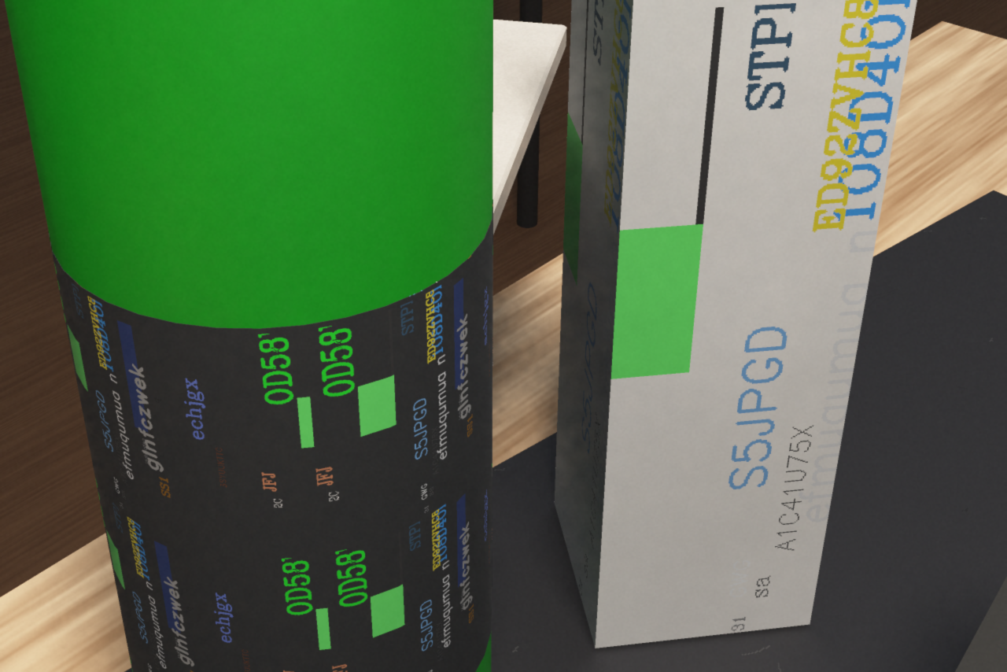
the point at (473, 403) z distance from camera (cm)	30
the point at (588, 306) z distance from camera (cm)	38
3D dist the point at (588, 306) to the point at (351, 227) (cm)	13
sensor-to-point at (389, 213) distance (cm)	26
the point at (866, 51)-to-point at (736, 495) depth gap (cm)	7
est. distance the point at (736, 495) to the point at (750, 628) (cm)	5
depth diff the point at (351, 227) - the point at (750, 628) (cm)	-16
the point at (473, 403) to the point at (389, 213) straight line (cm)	6
